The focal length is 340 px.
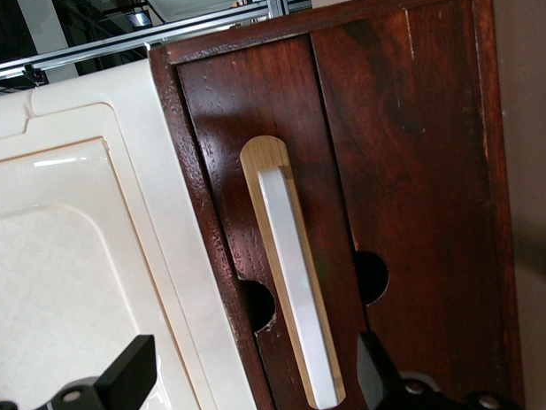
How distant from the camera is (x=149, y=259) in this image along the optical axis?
0.754 ft

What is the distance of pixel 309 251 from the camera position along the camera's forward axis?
0.219m

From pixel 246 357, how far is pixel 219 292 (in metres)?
0.055

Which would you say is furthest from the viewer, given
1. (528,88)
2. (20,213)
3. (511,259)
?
(511,259)

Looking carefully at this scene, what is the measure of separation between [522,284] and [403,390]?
0.658 feet

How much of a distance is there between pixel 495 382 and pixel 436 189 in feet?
0.557

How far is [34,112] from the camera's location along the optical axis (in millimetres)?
203

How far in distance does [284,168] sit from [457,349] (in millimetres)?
194

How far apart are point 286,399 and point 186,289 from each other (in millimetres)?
117

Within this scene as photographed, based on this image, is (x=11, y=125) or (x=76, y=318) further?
(x=76, y=318)

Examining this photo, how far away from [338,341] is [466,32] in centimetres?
22.1

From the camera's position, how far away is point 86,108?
205 millimetres

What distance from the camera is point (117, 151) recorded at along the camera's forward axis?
0.212 metres

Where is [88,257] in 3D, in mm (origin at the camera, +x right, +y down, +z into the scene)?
(-121, 35, 227)

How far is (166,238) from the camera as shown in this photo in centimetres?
22.7

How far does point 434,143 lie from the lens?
222mm

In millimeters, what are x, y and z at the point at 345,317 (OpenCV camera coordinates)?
(52, 81, 244)

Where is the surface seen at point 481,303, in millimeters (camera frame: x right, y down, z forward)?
(156, 73, 249)

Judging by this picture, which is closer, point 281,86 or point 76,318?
point 281,86

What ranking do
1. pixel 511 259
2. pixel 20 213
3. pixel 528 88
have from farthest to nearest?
1. pixel 511 259
2. pixel 20 213
3. pixel 528 88

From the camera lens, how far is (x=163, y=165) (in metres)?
0.217

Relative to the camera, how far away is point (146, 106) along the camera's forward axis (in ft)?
0.680

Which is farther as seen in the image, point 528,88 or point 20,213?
point 20,213
